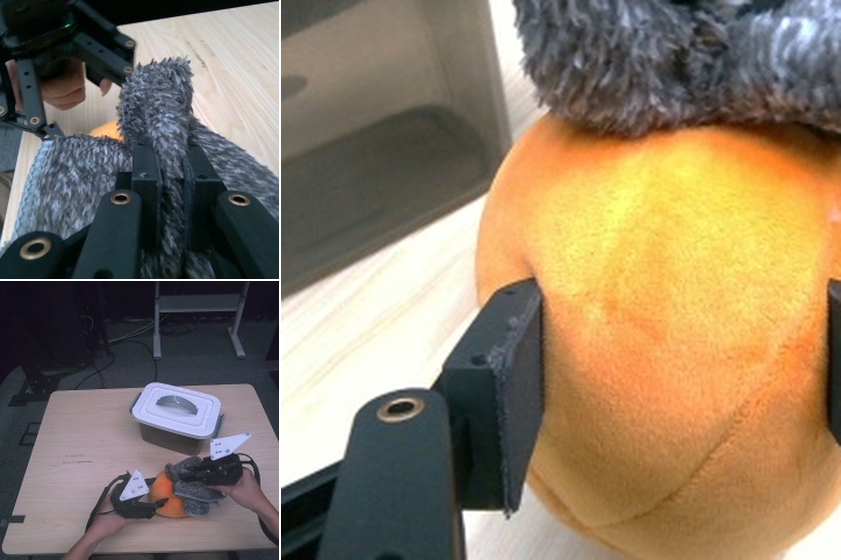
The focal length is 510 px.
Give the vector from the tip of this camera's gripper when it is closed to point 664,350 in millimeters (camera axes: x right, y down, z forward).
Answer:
(-6, 6, -16)

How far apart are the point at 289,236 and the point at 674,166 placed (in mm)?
199

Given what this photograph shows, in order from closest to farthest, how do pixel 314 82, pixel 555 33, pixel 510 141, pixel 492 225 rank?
pixel 555 33
pixel 492 225
pixel 314 82
pixel 510 141

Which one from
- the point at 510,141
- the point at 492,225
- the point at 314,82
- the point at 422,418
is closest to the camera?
the point at 422,418

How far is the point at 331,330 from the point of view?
23.6 cm

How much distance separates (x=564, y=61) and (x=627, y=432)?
0.07 m

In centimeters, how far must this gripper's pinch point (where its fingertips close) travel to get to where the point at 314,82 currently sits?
16.8

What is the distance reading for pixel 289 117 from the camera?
206 millimetres

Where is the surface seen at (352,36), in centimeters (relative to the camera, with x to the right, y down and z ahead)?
(-7.6, -9.0, 19.9)

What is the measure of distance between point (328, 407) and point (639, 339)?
0.16m

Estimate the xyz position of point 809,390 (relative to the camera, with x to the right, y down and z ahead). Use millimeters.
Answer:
(42, 19, 80)

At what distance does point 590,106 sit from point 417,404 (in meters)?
0.06

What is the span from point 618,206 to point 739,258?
31 mm

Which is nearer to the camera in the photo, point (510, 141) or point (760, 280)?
point (760, 280)

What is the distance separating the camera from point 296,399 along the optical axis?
214 millimetres

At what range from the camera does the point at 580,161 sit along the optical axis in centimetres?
9.6

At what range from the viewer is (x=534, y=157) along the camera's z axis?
0.11 metres

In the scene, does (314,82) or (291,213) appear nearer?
(314,82)

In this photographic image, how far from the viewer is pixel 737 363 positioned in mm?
83

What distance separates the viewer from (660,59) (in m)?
0.09

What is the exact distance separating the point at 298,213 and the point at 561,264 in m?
0.18

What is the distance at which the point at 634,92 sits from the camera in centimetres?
9.5

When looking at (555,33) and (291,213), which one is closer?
(555,33)

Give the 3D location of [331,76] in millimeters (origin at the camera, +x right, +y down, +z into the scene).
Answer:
(-85, -77, 204)

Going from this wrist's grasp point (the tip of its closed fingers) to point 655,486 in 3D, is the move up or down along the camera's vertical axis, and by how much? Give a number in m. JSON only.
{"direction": "down", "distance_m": 0.028}

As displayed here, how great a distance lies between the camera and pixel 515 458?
0.07 meters

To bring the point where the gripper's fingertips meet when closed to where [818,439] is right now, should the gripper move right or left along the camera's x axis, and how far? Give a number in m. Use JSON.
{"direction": "right", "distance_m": 0.019}
